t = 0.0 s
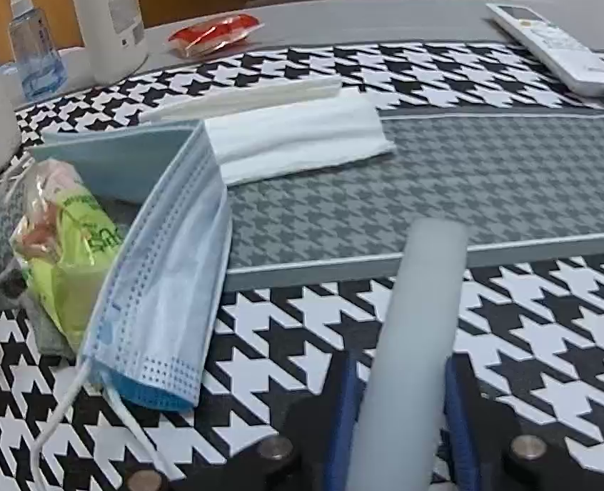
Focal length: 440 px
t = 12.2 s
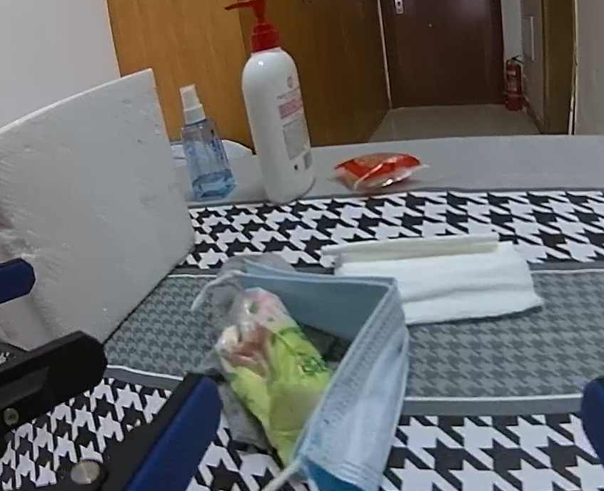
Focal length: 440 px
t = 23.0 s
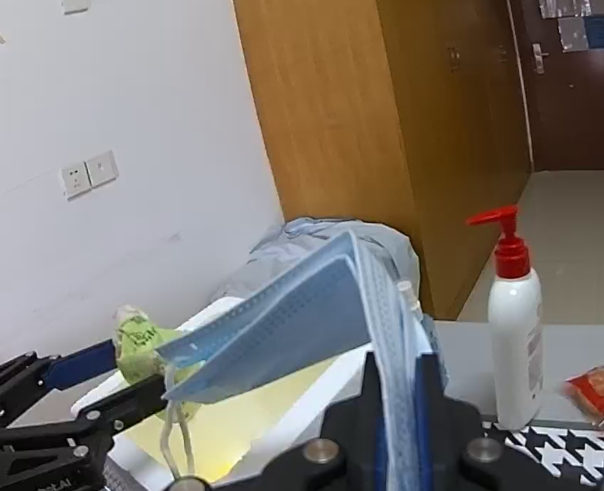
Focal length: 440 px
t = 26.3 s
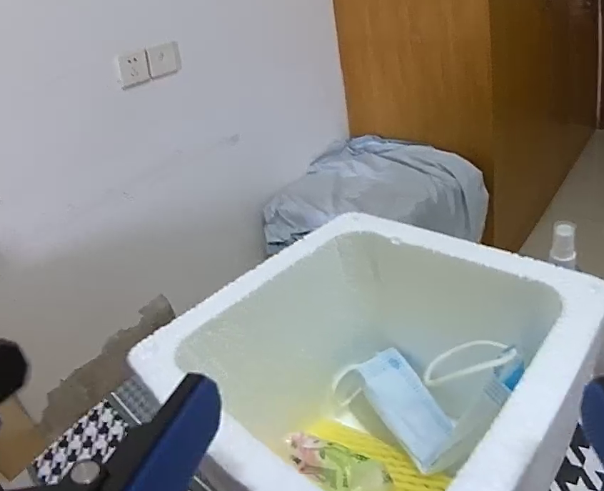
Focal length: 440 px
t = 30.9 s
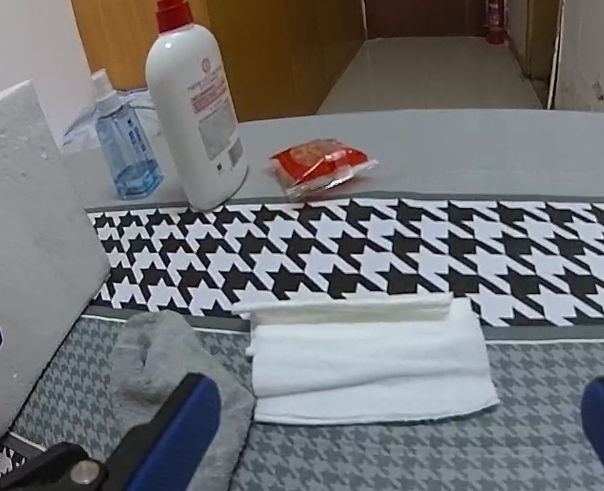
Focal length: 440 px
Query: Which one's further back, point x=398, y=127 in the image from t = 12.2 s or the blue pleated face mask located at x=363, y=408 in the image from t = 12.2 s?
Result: Point x=398, y=127 in the image from t = 12.2 s
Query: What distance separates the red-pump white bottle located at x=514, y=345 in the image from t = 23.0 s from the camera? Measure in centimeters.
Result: 30.1 centimetres
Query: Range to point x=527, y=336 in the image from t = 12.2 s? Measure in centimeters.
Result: 20.5 centimetres
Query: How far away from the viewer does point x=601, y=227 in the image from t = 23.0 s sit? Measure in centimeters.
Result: 212.4 centimetres
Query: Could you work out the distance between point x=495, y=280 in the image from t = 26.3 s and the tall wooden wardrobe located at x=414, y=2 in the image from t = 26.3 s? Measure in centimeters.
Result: 131.9 centimetres
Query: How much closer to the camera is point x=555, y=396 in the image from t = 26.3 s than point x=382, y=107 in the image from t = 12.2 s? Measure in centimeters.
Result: 337.4 centimetres
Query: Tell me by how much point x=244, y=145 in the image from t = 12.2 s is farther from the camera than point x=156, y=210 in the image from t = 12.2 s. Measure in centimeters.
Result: 125.3 centimetres
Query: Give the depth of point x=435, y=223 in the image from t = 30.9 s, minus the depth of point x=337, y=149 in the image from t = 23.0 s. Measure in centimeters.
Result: -125.9 centimetres
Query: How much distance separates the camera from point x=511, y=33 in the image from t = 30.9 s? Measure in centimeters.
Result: 271.8 centimetres
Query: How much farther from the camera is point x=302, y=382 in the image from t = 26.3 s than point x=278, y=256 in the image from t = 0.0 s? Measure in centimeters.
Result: 11.0 centimetres
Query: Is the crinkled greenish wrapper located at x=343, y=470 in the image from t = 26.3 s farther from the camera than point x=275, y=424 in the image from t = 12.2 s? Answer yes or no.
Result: Yes
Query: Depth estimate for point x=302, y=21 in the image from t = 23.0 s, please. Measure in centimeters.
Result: 140.7 centimetres
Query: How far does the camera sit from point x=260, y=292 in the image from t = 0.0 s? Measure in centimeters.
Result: 15.8 centimetres
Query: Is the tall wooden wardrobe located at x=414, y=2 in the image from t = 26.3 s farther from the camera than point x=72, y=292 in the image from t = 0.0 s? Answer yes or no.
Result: Yes
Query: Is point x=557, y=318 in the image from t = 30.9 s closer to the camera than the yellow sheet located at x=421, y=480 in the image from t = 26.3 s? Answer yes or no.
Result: Yes
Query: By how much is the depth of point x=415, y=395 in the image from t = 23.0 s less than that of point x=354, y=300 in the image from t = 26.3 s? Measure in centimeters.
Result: 19.5 centimetres
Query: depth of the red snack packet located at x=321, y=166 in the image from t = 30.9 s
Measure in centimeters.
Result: 32.9 centimetres
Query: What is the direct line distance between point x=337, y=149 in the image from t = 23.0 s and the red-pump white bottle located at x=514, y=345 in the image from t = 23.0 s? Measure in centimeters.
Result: 131.8 centimetres
